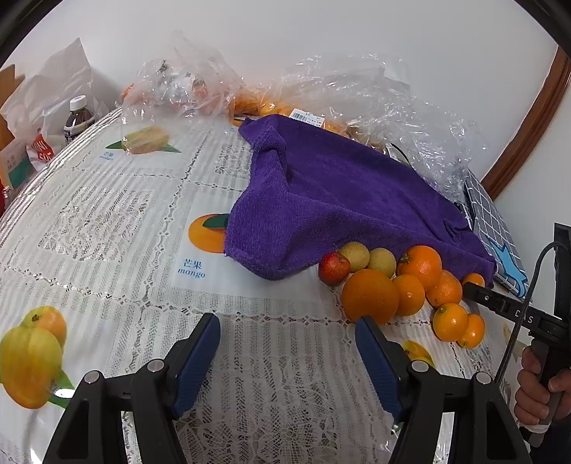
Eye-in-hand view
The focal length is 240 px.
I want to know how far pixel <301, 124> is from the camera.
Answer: 31.6 centimetres
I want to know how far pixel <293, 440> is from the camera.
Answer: 8.0 centimetres
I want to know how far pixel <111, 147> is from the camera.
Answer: 19.8 centimetres
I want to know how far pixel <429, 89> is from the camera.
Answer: 40.6 centimetres
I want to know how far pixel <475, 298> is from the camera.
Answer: 19.5 centimetres
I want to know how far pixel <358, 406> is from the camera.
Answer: 10.3 centimetres
